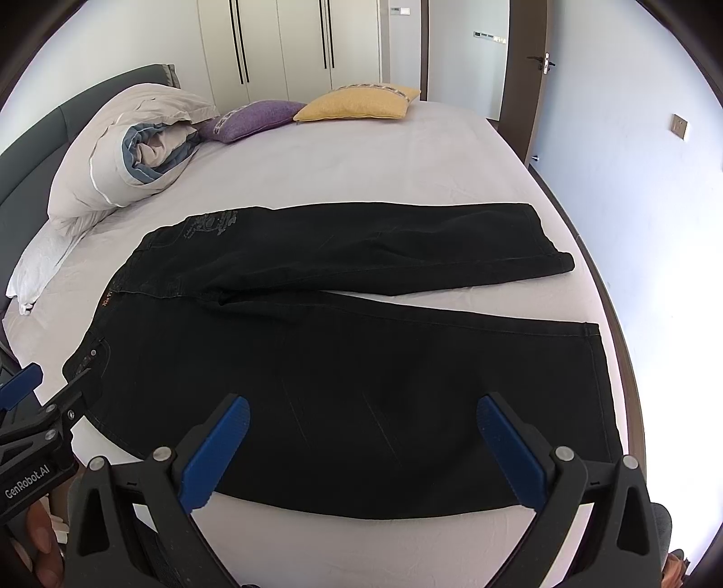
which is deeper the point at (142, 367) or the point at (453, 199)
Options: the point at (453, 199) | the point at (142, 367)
the point at (453, 199)
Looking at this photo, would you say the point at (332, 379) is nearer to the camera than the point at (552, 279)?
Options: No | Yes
Yes
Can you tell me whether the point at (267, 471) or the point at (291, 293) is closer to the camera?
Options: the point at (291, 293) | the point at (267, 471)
the point at (267, 471)
